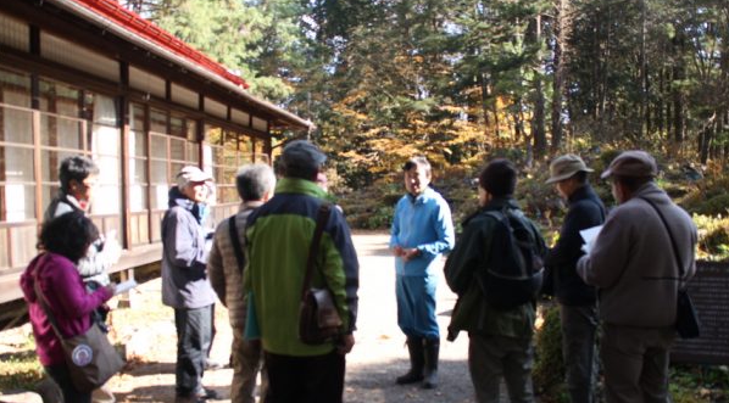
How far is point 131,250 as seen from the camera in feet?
31.4

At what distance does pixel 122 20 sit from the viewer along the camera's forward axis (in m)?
9.86

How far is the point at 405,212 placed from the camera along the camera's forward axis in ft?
18.2

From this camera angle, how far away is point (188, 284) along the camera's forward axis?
15.5 ft

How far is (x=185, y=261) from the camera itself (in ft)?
15.2

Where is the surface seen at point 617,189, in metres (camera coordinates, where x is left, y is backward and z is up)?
(-1.46, -3.59, 0.07)

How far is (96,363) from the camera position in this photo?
10.8 feet

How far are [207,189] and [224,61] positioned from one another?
1966 centimetres

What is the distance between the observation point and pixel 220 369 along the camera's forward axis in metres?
5.92

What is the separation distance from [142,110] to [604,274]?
29.6ft

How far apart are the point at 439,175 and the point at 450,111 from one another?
3110mm

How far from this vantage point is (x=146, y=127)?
10.6 m

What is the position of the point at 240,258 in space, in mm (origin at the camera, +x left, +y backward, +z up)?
(786, -3948, -364)

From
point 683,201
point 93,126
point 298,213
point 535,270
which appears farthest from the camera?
point 683,201

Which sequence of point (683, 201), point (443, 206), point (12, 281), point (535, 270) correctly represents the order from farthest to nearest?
point (683, 201)
point (12, 281)
point (443, 206)
point (535, 270)

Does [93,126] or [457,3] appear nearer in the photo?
[93,126]

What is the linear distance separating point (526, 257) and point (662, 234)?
0.73 meters

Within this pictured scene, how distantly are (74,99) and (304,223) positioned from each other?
6.85m

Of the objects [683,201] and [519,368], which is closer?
[519,368]

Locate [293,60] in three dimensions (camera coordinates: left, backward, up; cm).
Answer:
(371, -3249, 736)

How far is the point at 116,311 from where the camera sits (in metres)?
8.45

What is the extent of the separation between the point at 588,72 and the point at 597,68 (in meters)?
0.52

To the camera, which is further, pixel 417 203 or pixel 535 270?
pixel 417 203
